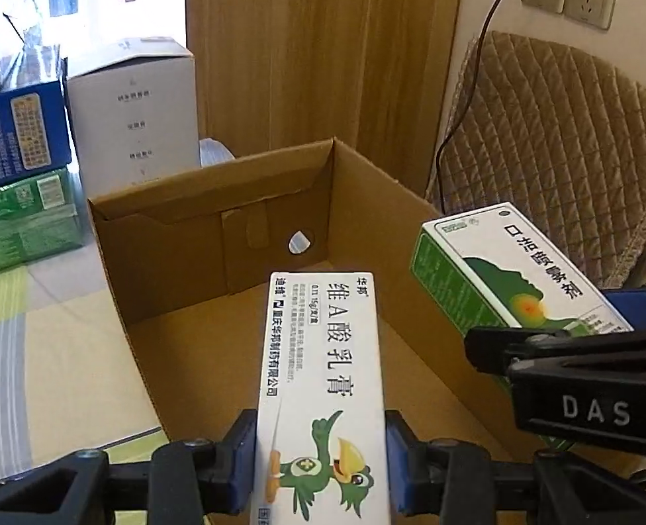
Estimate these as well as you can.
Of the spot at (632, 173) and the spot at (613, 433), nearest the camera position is the spot at (613, 433).
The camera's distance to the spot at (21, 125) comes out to 37.9 centimeters.
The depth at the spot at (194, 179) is 35.2 centimeters.
